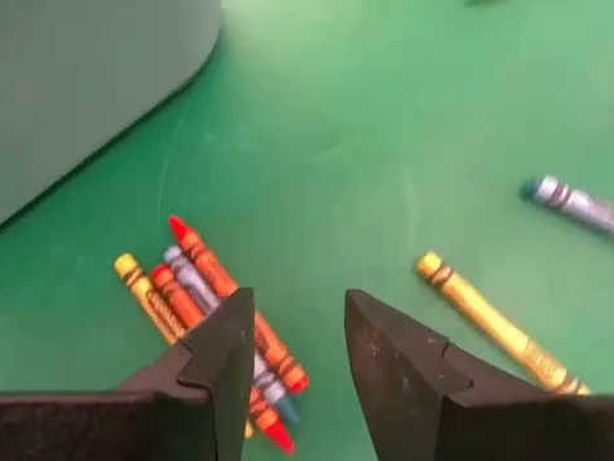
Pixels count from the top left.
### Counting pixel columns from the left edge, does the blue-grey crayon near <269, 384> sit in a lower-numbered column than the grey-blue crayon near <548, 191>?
yes

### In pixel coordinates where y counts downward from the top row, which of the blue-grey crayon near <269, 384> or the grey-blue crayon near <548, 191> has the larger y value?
the blue-grey crayon

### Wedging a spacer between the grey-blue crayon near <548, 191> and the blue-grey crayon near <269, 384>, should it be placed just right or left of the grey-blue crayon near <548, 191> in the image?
left

